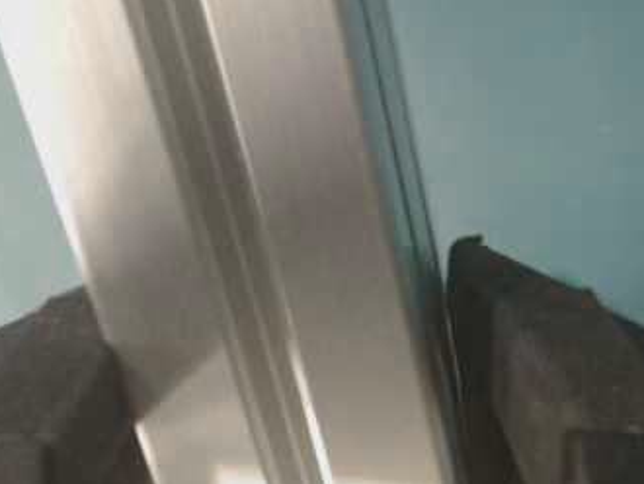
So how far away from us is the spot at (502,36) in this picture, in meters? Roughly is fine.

The camera is 0.46 m from the spot at (502,36).

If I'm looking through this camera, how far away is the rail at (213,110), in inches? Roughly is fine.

4 in from the camera.

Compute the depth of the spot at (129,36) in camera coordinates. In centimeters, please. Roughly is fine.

Estimated at 11 cm.

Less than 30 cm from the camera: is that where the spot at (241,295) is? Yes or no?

yes

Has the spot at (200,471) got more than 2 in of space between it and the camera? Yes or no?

yes

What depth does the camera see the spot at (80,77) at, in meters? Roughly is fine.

Estimated at 0.11 m.

